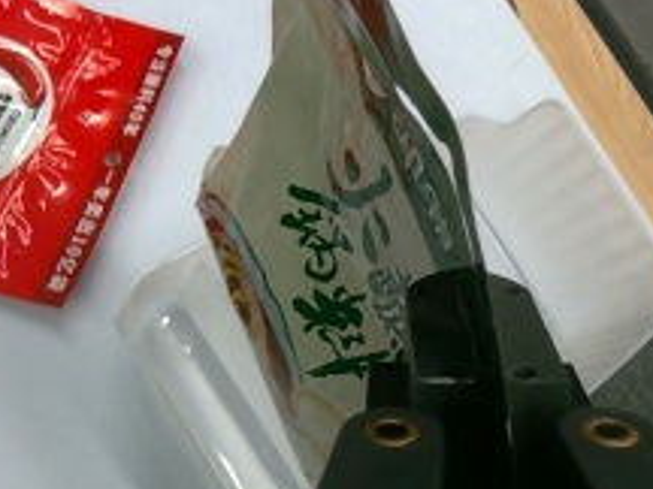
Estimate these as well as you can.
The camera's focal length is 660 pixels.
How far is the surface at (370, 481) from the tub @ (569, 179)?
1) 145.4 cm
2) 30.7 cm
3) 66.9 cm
2)
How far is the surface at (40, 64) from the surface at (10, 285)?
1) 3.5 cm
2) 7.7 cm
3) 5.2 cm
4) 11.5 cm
4)
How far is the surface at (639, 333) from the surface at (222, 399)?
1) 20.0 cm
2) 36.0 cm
1)
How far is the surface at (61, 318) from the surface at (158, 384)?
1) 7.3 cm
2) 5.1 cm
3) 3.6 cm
2)
